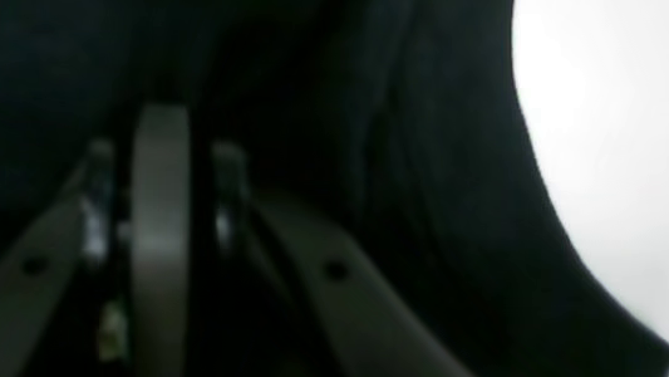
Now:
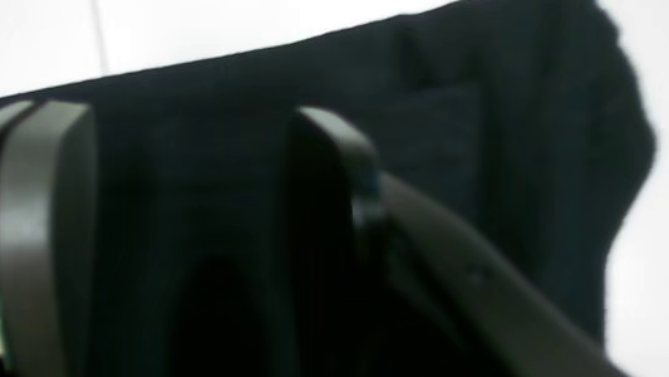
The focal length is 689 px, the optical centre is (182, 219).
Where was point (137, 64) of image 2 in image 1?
out of view
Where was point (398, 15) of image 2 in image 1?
out of view
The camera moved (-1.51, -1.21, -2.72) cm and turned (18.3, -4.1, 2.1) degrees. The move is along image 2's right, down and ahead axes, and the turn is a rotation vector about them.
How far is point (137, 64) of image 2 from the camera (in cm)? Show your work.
Same point in image 1: out of view, so can't triangulate
Depth ≈ 19.6 cm
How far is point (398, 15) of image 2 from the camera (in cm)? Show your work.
Same point in image 1: out of view, so can't triangulate
Depth ≈ 17.7 cm
